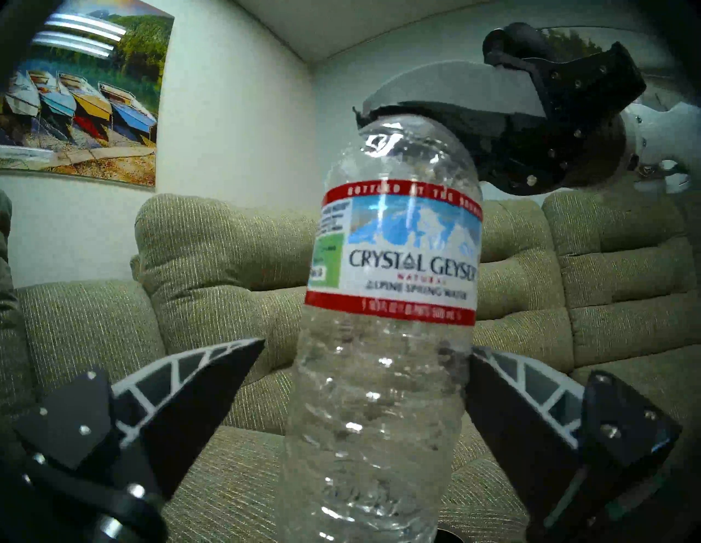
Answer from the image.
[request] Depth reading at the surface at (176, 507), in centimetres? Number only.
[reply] 22.3
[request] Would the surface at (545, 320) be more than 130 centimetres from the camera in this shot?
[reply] no
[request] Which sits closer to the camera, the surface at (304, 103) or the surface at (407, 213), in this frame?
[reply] surface at (407, 213)
